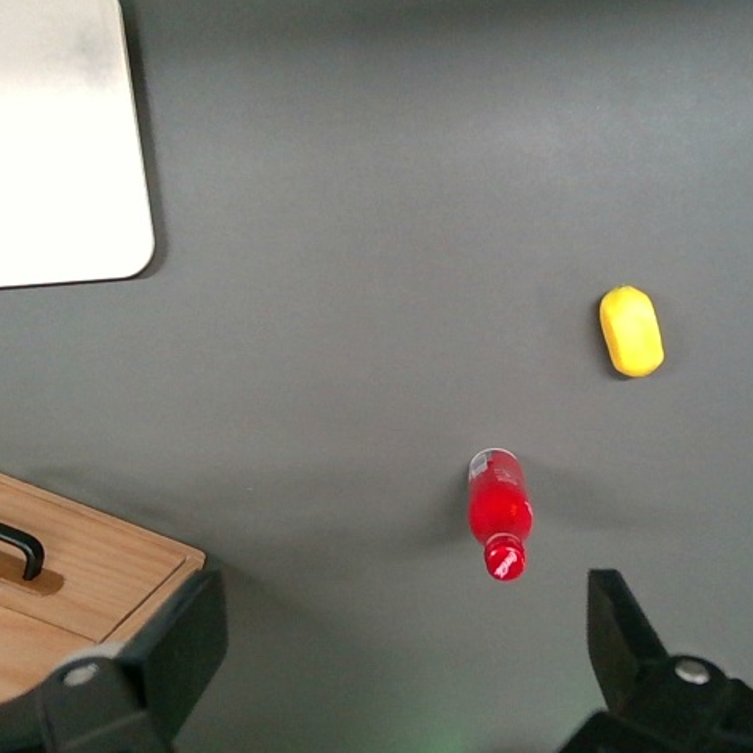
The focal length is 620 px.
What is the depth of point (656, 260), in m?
0.57
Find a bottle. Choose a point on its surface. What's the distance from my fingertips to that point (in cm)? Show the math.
Where the fingertips would meet: at (399, 582), depth ~ 15.5 cm
Bottle: at (500, 501), depth ~ 48.2 cm
Forward = object depth - fingertip depth = 48.2 - 15.5 = 32.7 cm
Right of the fingertips ~ 5.8 cm
Down from the fingertips ~ 4.9 cm
Straight-line distance = sqrt(forward**2 + right**2 + down**2) = sqrt(32.7**2 + 5.8**2 + 4.9**2) = 33.6 cm
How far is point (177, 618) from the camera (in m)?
0.12
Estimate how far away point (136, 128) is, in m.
0.56
